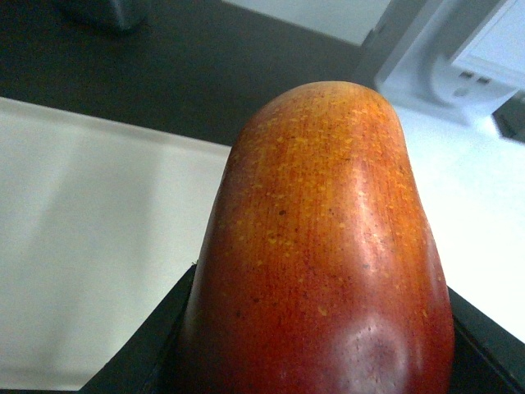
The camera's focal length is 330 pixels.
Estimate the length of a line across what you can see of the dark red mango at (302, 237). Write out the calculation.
Physical size: about 5.1 cm
Edge pixels: (206, 237), (432, 237)
Apparent size = 432 - 206 = 226 px
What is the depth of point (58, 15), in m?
0.38
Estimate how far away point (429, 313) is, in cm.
6.5
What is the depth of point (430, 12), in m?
0.33
